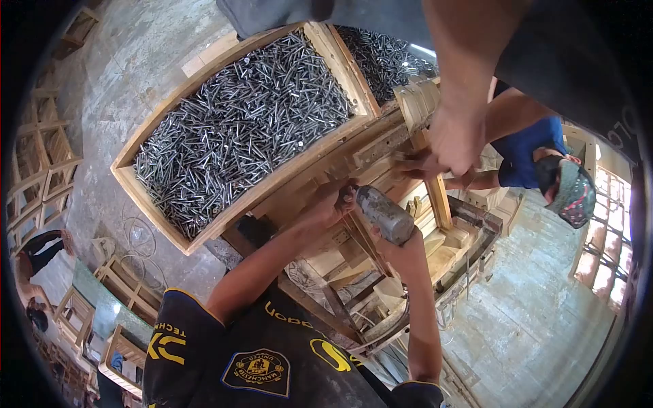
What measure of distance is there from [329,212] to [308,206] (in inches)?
1.54

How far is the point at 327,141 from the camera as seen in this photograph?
0.922ft

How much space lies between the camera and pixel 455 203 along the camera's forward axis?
1.025 metres

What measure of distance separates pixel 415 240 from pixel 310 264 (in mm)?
741

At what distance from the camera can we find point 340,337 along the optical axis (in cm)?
58.5

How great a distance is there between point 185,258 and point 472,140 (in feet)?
5.595

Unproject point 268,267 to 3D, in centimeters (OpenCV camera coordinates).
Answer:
(-9.3, 8.6, 32.3)

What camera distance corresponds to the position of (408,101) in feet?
0.884

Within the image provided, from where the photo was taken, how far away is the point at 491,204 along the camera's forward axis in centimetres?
191.2

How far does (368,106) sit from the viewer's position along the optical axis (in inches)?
10.84

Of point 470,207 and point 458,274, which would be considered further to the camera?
point 470,207

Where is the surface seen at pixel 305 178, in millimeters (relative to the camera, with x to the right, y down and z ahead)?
(-32, -56, 323)

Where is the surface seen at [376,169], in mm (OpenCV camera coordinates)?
(130, -115, 520)

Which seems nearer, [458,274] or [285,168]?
[285,168]

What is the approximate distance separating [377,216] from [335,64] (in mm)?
237

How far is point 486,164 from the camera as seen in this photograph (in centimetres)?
219.4

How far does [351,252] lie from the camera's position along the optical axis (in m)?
0.924

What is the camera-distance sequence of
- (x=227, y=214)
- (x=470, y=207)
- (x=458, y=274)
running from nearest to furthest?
(x=227, y=214)
(x=458, y=274)
(x=470, y=207)

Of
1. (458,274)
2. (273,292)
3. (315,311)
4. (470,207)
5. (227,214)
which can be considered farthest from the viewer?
(470,207)

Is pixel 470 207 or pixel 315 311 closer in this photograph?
pixel 315 311

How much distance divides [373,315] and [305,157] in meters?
2.352

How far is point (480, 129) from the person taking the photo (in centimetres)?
17.6

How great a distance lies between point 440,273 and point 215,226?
0.680 meters
